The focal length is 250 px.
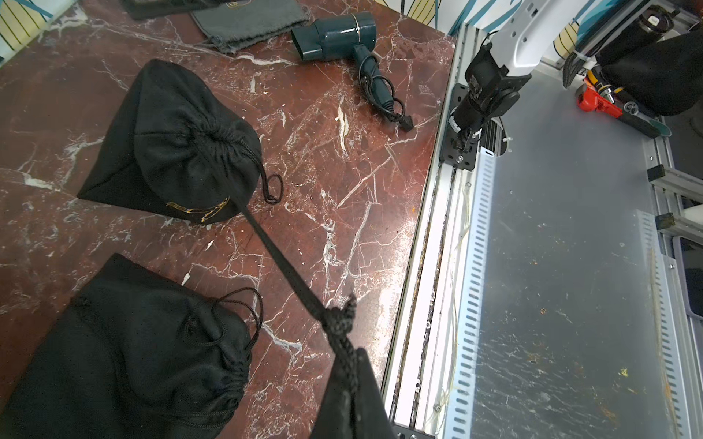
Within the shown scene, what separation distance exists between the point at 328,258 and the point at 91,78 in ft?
1.575

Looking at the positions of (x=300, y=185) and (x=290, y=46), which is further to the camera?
(x=290, y=46)

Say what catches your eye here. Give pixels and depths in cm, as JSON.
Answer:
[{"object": "teal hair dryer", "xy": [336, 38], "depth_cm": 46.5}]

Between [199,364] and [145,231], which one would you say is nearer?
[199,364]

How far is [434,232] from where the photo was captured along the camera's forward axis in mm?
435

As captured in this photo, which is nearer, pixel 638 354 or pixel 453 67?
pixel 638 354

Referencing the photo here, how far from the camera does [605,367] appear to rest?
1.342 feet

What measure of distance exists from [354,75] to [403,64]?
0.415ft

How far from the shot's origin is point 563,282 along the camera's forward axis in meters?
0.446

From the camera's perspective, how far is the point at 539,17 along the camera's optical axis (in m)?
0.312

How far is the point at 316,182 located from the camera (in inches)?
16.69

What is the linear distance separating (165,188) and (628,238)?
2.625ft

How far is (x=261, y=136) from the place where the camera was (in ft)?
1.412

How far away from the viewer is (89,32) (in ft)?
1.411

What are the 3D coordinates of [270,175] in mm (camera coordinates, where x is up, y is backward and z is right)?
(68, -411, -133)

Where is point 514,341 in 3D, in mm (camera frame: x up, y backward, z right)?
(-185, -397, 265)

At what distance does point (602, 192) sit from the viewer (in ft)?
1.743

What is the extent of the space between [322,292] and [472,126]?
401mm
